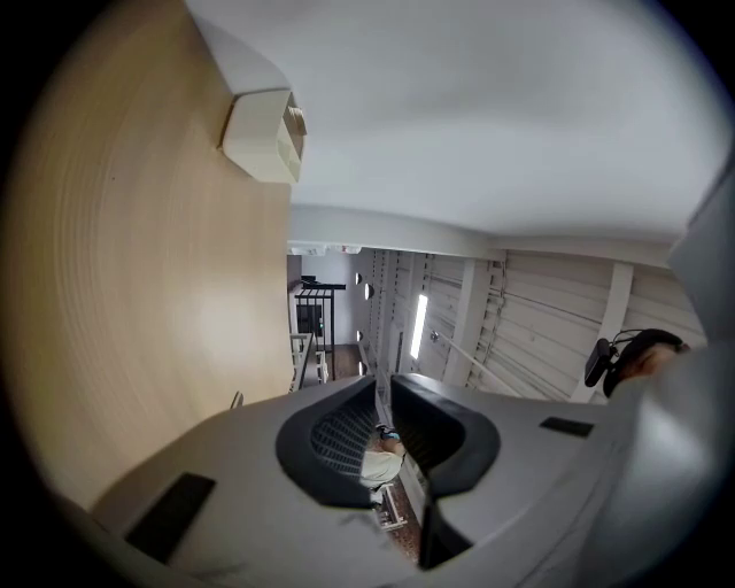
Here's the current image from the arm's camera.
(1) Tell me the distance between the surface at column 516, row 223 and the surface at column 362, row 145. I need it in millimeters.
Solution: roughly 1031 mm
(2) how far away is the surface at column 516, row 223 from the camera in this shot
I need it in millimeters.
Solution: roughly 873 mm
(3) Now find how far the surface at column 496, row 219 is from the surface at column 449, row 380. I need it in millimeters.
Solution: roughly 2086 mm
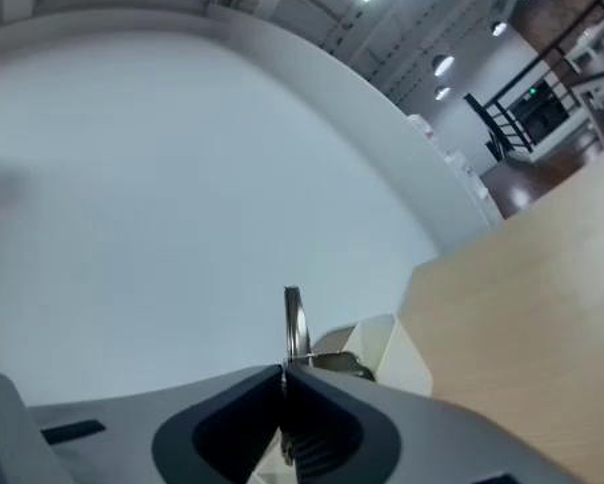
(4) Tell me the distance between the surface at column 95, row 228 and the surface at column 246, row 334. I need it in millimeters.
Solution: roughly 227 mm
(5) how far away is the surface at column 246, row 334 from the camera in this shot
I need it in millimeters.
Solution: roughly 218 mm
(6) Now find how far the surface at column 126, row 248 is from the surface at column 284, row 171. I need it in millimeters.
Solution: roughly 339 mm
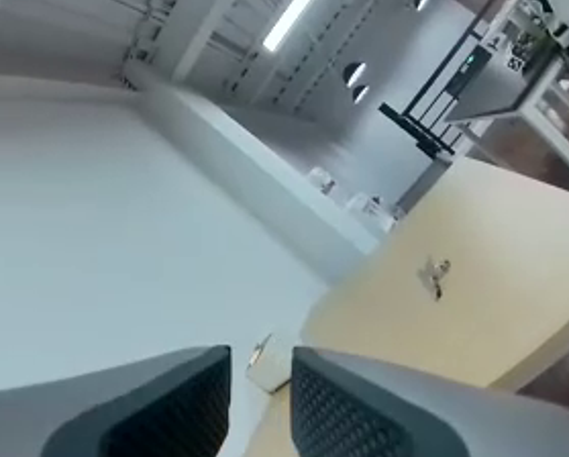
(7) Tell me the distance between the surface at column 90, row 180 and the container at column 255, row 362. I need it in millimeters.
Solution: roughly 930 mm
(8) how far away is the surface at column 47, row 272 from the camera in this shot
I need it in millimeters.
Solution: roughly 728 mm
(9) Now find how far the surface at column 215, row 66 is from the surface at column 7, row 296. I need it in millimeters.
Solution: roughly 2914 mm
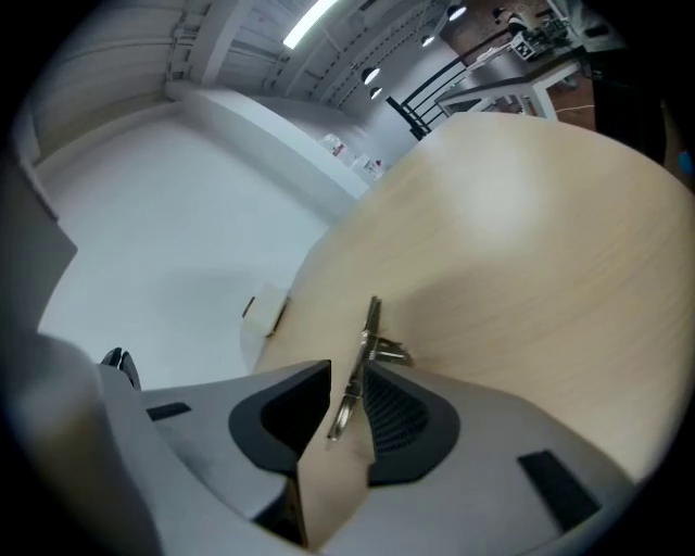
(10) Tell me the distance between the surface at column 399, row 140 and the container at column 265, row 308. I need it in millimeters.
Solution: roughly 5804 mm
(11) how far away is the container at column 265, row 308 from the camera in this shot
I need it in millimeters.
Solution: roughly 558 mm
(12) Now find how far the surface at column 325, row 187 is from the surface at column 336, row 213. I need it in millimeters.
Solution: roughly 227 mm
